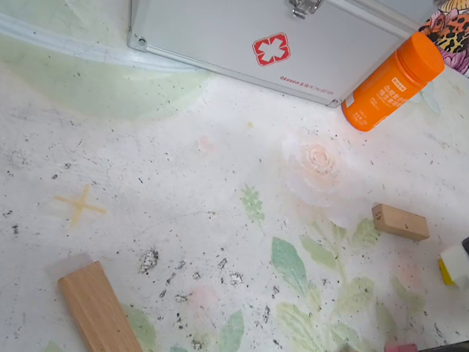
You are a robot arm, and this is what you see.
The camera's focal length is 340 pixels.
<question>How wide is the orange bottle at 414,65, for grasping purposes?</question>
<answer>4.7 cm.</answer>
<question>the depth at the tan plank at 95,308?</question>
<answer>20.4 cm.</answer>
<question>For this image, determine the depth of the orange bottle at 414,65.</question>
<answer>35.2 cm.</answer>
